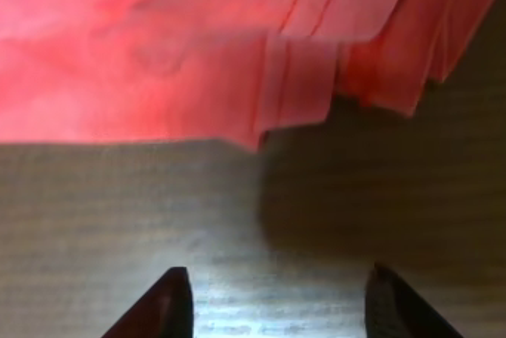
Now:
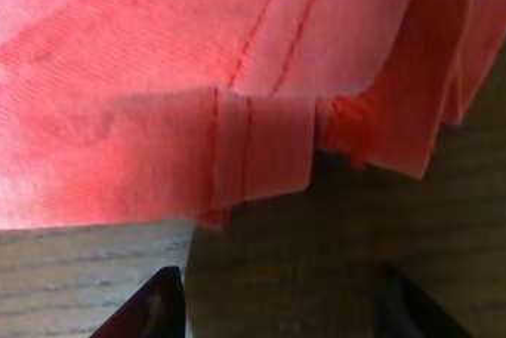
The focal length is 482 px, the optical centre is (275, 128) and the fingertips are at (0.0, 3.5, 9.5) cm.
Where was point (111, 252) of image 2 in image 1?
[169, 168]
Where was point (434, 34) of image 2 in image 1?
[425, 7]
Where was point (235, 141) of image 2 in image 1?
[276, 77]
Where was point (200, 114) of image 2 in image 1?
[251, 56]
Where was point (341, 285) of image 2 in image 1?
[349, 197]
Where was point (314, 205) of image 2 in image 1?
[335, 137]
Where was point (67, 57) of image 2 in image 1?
[161, 5]
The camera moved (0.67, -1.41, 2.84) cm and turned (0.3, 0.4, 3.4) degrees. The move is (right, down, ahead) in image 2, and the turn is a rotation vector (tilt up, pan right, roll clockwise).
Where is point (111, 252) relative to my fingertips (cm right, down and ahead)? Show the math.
In image 1: (169, 168)
Lens distortion: small
Without the rotation = (169, 168) rotated by (-0.3, -0.4, -3.4) degrees = (168, 177)
Shift in y = 177 - 252 = -75 px
Pixels from centre = 177 - 128 = 49 px
Depth = (focal length * move down - pixels from centre * move ahead) / shift = (482 * (-1.41) - 49 * 2.84) / (-75) = (-679.62 - 139.16) / (-75) = -818.78 / (-75) = 10.9 cm
Right of the camera = (x - centre x) * depth / focal length = (111 - 275) * 10.9 / 482 = -3.7 cm
Down from the camera = (y - centre y) * depth / focal length = (252 - 128) * 10.9 / 482 = 2.8 cm
Offset = (right, down, depth) - fingertips = (-3.7, 2.8, 10.9) - (0.0, 3.5, 9.5) = (-3.7, -0.7, 1.4) cm
Is that point where the fingertips would close? no
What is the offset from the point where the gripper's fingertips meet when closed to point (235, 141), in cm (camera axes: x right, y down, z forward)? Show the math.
In image 1: (276, 77)
Lens distortion: small
Without the rotation = (276, 77) rotated by (-0.3, -0.4, -3.4) degrees = (270, 80)
Shift in y = 80 - 141 = -61 px
Pixels from centre = 80 - 128 = -48 px
Depth = (focal length * move down - pixels from centre * move ahead) / shift = (482 * (-1.41) - (-48) * 2.84) / (-61) = (-679.62 - (-136.32)) / (-61) = -543.3 / (-61) = 8.9 cm
Right of the camera = (x - centre x) * depth / focal length = (235 - 275) * 8.9 / 482 = -0.7 cm
Down from the camera = (y - centre y) * depth / focal length = (141 - 128) * 8.9 / 482 = 0.2 cm
Offset = (right, down, depth) - fingertips = (-0.7, 0.2, 8.9) - (0.0, 3.5, 9.5) = (-0.7, -3.3, -0.6) cm
Is that point where the fingertips would close? no
